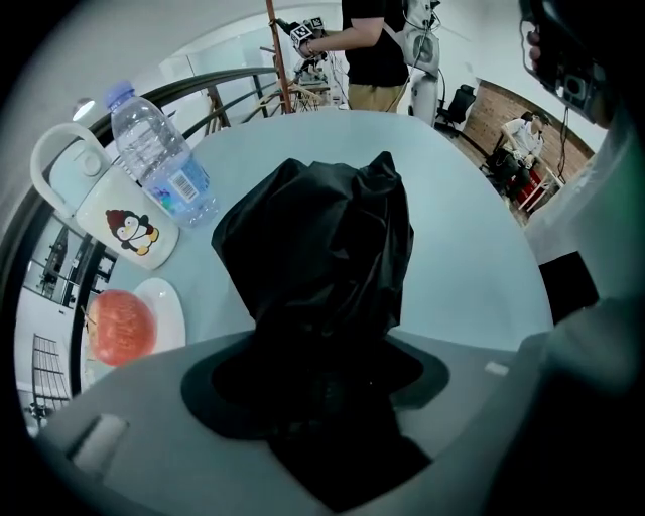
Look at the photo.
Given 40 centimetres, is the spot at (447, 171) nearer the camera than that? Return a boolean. True
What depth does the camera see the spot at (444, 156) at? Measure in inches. Somewhere near 10.0 inches.
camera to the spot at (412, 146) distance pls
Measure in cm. 27.0 centimetres, roughly.
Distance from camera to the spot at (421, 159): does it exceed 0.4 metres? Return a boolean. False
